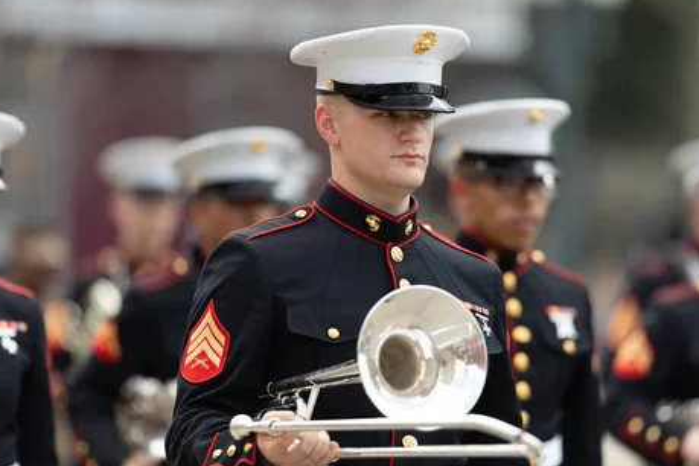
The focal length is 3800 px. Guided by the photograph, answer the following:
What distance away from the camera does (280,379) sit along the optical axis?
9.08 m

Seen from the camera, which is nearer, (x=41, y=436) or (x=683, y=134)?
(x=41, y=436)

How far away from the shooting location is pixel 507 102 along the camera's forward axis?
44.0 feet

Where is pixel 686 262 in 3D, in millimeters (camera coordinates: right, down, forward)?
(2087, 184, 23557)

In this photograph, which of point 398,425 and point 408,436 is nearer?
point 398,425

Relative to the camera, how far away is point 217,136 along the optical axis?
15768mm

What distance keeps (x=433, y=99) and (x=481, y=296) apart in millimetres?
750

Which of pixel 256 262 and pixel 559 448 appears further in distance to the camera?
pixel 559 448

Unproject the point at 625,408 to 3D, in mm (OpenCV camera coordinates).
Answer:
(1052, 671, 14497)

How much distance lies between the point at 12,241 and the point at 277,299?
1654 centimetres

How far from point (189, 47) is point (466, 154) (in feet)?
170

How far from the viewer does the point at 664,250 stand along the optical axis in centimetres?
3459

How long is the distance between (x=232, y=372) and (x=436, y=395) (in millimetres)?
877

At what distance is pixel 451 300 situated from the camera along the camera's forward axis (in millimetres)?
8413

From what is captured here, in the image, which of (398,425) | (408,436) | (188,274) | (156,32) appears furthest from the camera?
(156,32)

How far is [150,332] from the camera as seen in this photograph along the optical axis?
49.4 feet

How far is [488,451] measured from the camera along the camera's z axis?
770 cm

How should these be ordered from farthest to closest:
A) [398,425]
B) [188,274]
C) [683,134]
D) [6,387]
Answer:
[683,134]
[188,274]
[6,387]
[398,425]

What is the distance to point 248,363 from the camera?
898 centimetres

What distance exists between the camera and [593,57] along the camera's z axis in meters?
73.6

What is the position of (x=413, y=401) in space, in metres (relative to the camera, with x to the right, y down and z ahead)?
(0.14, 0.36, 8.16)

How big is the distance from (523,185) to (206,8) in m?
51.4

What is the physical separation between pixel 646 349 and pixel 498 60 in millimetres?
55228
